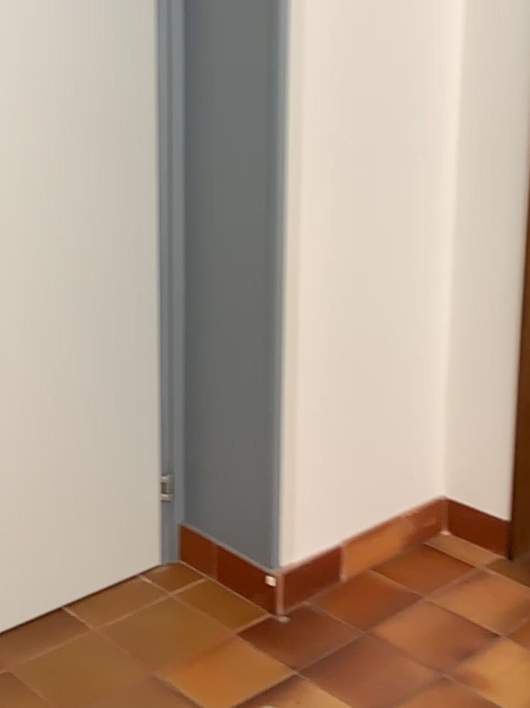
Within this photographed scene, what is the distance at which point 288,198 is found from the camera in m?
2.83

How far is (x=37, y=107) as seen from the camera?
272cm

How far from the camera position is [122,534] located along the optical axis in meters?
3.26

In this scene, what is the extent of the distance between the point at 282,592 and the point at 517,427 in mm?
823

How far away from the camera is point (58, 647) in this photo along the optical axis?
293cm

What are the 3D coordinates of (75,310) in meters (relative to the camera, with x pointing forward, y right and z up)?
(2.96, -0.50, 0.11)

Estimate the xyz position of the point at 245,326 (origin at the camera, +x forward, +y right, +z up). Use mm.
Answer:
(2992, -52, 74)

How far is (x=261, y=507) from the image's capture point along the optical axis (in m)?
3.12

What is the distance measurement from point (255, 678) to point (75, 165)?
4.36 ft

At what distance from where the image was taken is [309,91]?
281cm

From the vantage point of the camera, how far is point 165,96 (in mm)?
2939

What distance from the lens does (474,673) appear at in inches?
112

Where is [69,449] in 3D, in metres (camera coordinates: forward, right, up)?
(3.06, -0.52, -0.25)

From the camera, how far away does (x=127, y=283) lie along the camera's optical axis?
3.06m
